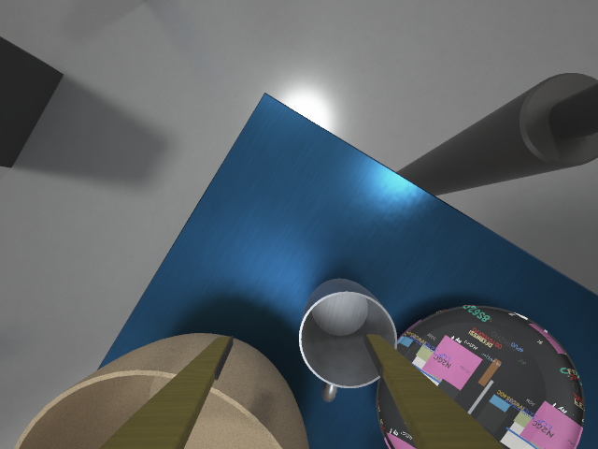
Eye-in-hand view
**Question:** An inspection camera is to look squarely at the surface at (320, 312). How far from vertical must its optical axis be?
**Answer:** 0 deg.

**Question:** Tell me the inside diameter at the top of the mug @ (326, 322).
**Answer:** 0.074 metres.

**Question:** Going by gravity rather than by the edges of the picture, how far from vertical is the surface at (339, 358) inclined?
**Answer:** 4 deg.

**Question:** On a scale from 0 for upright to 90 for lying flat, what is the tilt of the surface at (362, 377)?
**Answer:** 0 deg.

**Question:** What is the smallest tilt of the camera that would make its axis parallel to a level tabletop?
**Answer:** 86 deg.

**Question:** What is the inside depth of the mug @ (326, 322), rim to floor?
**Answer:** 0.076 metres.

